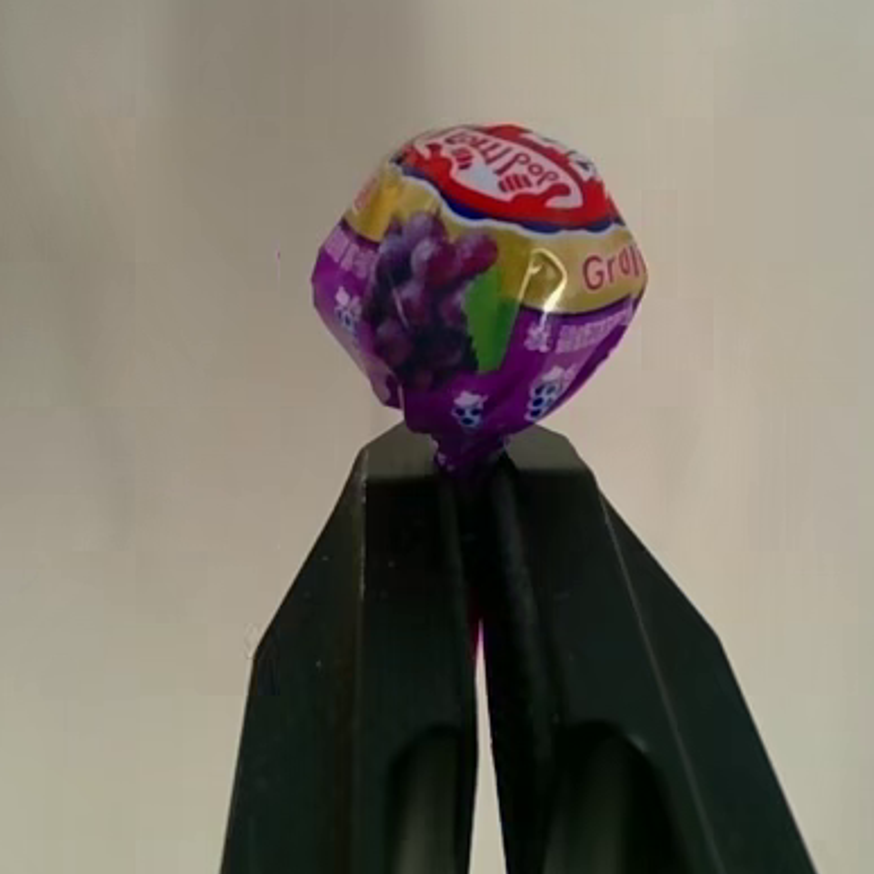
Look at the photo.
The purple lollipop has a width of 0.028 m.
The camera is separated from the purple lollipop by 0.073 m.
